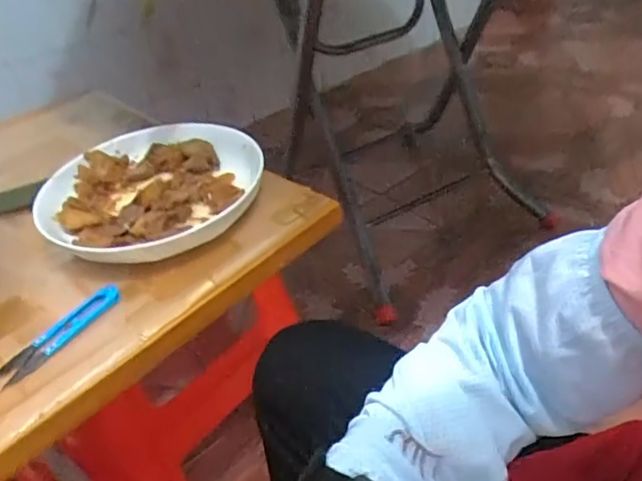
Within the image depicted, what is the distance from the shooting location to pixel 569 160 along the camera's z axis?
4.925 ft

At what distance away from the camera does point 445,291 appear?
3.707 ft

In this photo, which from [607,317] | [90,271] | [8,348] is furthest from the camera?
[90,271]

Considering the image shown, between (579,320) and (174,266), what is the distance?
32.7cm

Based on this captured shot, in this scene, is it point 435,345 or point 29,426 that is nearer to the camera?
point 435,345

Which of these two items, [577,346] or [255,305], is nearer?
[577,346]

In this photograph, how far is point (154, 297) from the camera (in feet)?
1.484

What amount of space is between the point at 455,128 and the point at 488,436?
826 mm

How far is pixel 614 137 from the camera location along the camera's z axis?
4.796 ft

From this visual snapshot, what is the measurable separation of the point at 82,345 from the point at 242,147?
0.880 feet

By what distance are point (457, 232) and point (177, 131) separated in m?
0.867

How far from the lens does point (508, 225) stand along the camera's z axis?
4.249ft

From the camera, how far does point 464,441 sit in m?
0.285

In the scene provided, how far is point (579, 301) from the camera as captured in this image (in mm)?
268

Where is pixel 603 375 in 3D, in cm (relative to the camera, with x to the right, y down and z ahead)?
(14.7, 7.0, 26.7)

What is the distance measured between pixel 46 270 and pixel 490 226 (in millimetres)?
1071

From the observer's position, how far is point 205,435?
851 mm

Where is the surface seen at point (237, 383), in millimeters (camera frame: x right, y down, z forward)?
(-127, 221, 838)

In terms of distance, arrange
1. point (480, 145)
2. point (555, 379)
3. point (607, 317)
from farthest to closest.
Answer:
point (480, 145) → point (555, 379) → point (607, 317)

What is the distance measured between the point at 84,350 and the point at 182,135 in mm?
278

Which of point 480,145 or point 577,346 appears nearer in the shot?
point 577,346

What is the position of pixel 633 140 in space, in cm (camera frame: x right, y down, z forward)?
(93.0, -29.8, 152.3)

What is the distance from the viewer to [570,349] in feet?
0.892
